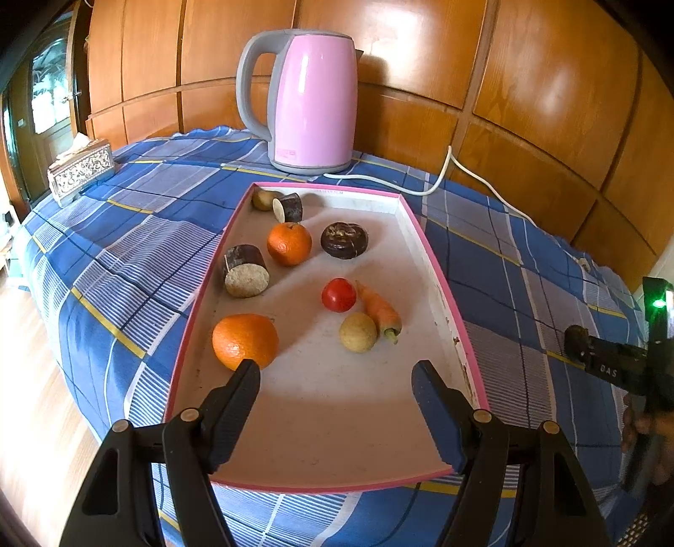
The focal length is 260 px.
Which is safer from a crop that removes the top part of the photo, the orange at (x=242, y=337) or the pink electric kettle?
the orange

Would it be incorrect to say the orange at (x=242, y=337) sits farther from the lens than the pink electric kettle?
yes

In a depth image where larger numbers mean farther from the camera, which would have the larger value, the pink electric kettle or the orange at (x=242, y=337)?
the pink electric kettle

